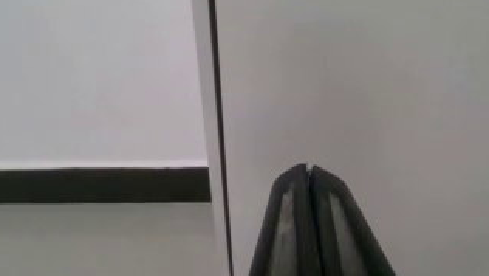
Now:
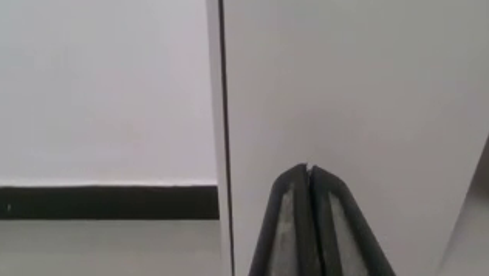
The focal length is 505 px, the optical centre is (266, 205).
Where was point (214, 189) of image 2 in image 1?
[206, 173]
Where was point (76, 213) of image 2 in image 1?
[57, 197]
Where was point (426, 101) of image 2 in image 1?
[474, 113]
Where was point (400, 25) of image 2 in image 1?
[449, 19]
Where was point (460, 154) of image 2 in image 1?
out of view
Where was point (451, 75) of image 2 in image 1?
out of view
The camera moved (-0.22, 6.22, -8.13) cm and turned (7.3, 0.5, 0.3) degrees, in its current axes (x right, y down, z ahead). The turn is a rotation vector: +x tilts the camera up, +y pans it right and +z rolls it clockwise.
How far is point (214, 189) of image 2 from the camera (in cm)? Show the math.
Same point in image 1: (206, 173)
Lens distortion: small
Corrected for the turn = (206, 173) rotated by (-7.3, -0.5, -0.3) degrees = (202, 238)
Disparity in y = 238 - 189 = 49 px
Pixels from centre = 238 - 205 = 33 px
Depth = (focal length × move down - pixels from centre × move ahead) / disparity = (505 × 6.22 - 33 × (-8.13)) / 49 = (3141.1 - (-268.29)) / 49 = 3409.39 / 49 = 69.6 cm
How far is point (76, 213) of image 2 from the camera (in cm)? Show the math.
Same point in image 1: (57, 197)
Lens distortion: small
Corrected for the turn = (57, 197) rotated by (-7.3, -0.5, -0.3) degrees = (51, 263)
Disparity in y = 263 - 213 = 50 px
Pixels from centre = 263 - 205 = 58 px
Depth = (focal length × move down - pixels from centre × move ahead) / disparity = (505 × 6.22 - 58 × (-8.13)) / 50 = (3141.1 - (-471.54)) / 50 = 3612.64 / 50 = 72.3 cm
